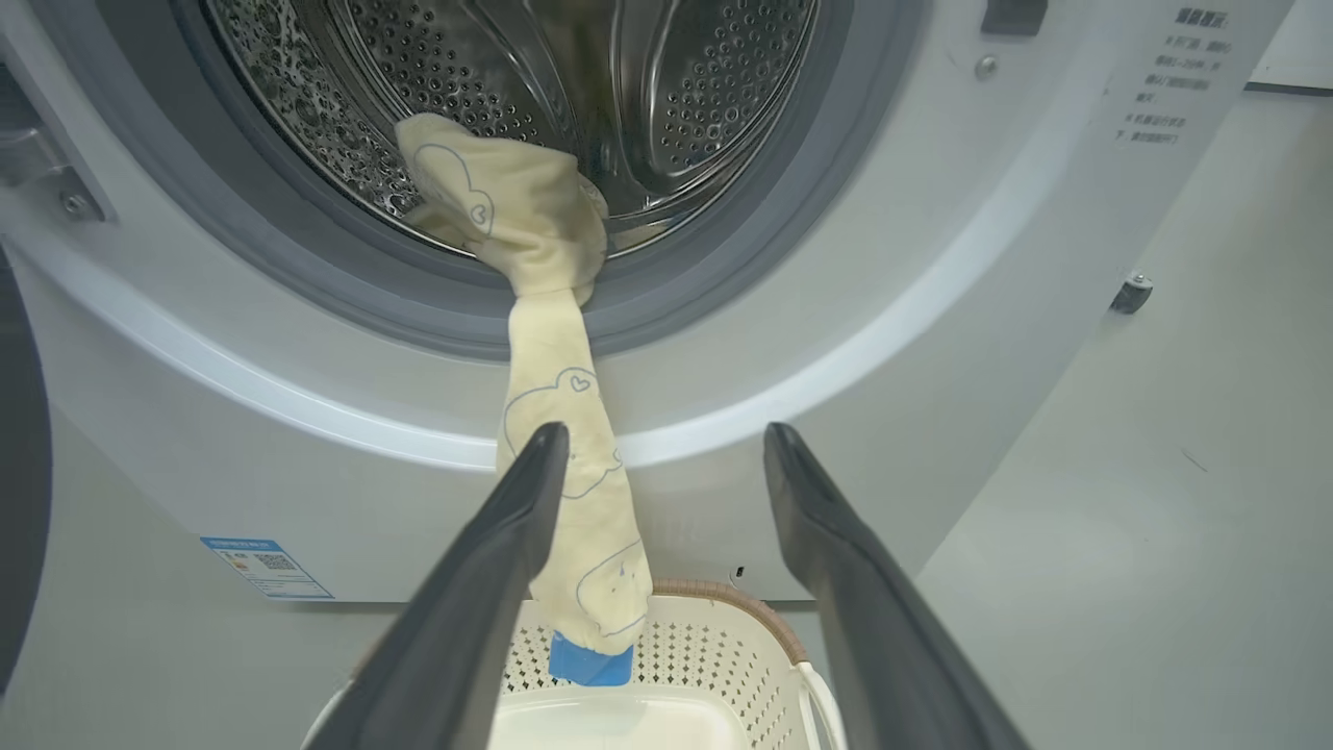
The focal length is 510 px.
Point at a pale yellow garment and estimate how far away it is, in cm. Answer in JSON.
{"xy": [511, 196], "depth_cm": 26.7}
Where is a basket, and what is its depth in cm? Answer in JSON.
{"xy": [724, 691], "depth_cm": 40.5}
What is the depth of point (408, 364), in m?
0.29
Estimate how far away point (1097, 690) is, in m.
0.43
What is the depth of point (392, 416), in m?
0.31
